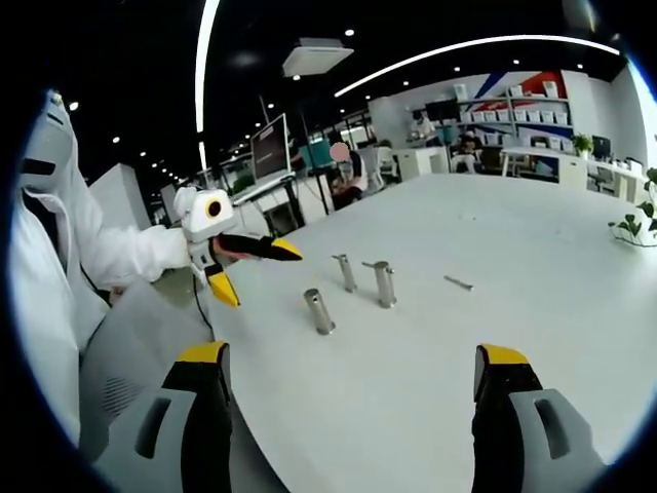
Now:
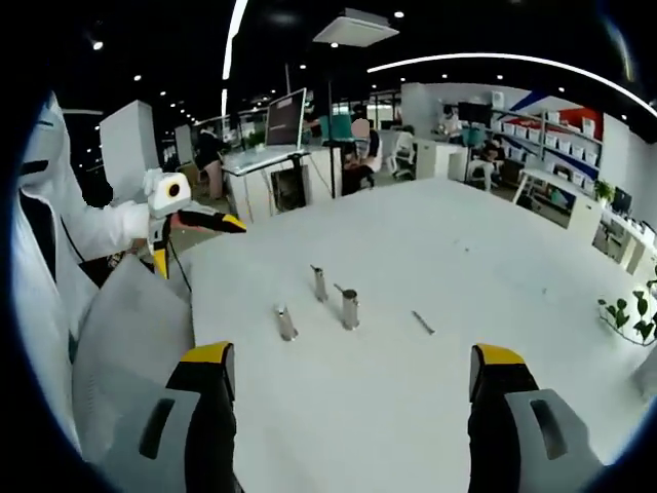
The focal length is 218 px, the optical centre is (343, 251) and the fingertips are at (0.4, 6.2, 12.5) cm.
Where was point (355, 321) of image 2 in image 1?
[392, 298]
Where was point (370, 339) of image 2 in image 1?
[411, 311]
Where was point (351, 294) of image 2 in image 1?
[382, 264]
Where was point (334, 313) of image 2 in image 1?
[367, 298]
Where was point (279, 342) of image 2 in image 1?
[317, 337]
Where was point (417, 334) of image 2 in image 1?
[457, 294]
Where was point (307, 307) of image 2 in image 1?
[338, 299]
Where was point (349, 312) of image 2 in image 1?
[384, 287]
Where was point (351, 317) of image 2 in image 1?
[387, 293]
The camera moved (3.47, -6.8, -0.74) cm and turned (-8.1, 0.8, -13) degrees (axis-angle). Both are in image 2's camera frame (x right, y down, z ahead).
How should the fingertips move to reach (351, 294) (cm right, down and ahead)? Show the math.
Same point in image 1: (382, 264)
Lens distortion: small
With the camera's turn undone = (382, 264) rotated by (8.1, -0.8, 13) degrees = (378, 241)
Shift in y = 241 − 294 = -53 px
Pixels from centre = 241 − 251 = -10 px
Depth = (focal length × move down − pixels from centre × move ahead) / shift = (218 × (-6.8) − (-10) × (-0.74)) / (-53) = (-1482.4 − 7.4) / (-53) = -1489.8 / (-53) = 28.1 cm
Right of the camera = (x − centre x) × depth / focal length = (351 − 343) × 28.1 / 218 = 1.0 cm
Down from the camera = (y − centre y) × depth / focal length = (294 − 251) × 28.1 / 218 = 5.5 cm
From the fingertips = (right, down, depth) − fingertips = (1.0, 5.5, 28.1) − (0.4, 6.2, 12.5) = (0.6, -0.7, 15.6) cm
Would the fingertips close on that exact spot? no
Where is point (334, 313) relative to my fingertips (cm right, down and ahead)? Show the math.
Same point in image 1: (367, 298)
Lens distortion: small
With the camera's turn undone = (367, 298) rotated by (8.1, -0.8, 13) degrees = (356, 270)
Shift in y = 270 − 313 = -43 px
Pixels from centre = 270 − 251 = 19 px
Depth = (focal length × move down − pixels from centre × move ahead) / shift = (218 × (-6.8) − 19 × (-0.74)) / (-43) = (-1482.4 − (-14.06)) / (-43) = -1468.34 / (-43) = 34.1 cm
Right of the camera ≈ -1.5 cm
Down from the camera ≈ 10.1 cm
From the fingertips = (right, down, depth) − fingertips = (-1.5, 10.1, 34.1) − (0.4, 6.2, 12.5) = (-1.9, 3.9, 21.6) cm
Would the fingertips close on that exact spot? no
